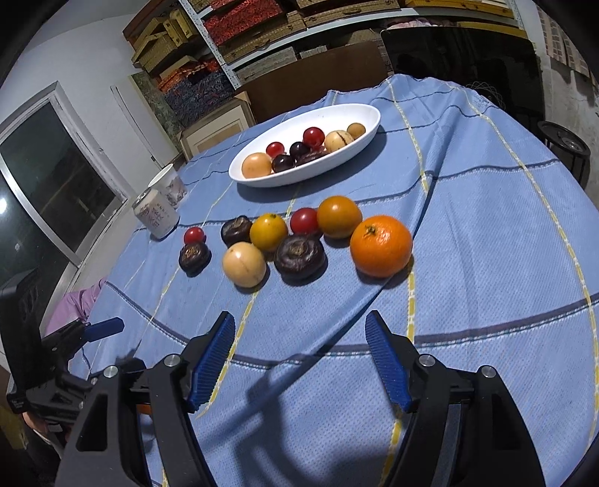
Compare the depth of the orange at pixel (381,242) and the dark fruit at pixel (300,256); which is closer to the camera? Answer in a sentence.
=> The nearer one is the orange.
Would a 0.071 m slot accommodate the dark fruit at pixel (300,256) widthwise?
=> yes
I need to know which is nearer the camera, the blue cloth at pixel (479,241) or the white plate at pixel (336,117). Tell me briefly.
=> The blue cloth, I think.
